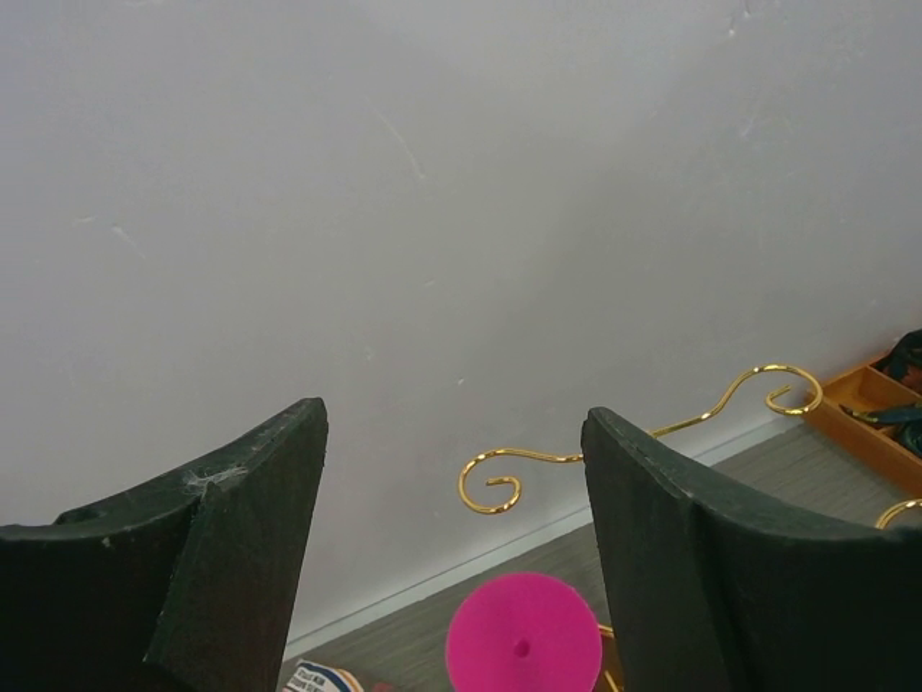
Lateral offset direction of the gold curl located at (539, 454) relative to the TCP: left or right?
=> right
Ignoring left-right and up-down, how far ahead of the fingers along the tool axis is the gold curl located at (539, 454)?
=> 0.194 metres
